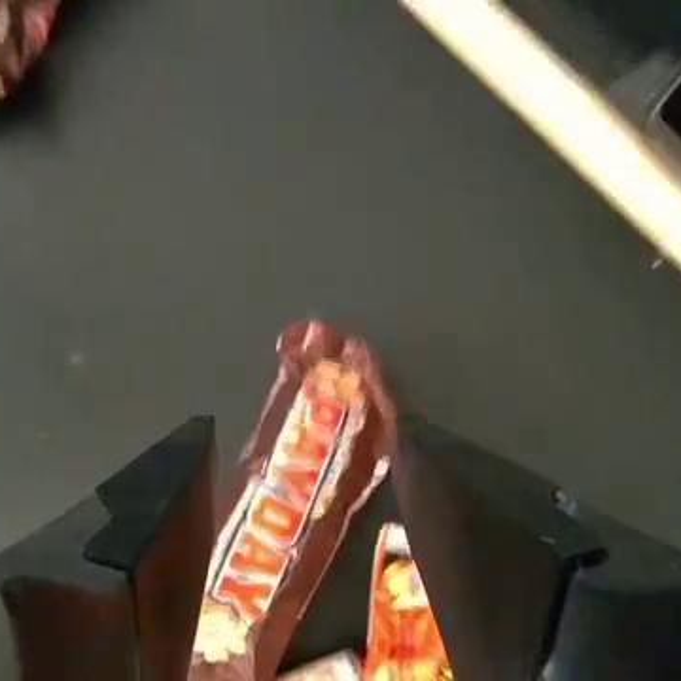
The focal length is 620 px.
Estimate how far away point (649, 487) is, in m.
0.154
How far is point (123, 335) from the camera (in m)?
0.190
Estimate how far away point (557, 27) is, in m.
0.193
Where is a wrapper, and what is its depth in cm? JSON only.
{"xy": [311, 470], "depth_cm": 15.7}
